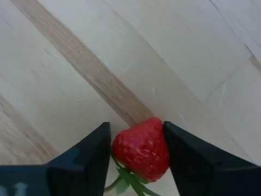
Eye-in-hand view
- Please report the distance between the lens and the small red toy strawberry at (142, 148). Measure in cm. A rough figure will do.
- 9 cm
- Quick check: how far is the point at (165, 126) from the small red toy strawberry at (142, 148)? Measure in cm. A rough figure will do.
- 2 cm
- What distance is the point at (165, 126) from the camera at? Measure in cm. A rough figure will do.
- 10 cm
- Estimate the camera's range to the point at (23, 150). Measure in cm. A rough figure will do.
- 11 cm
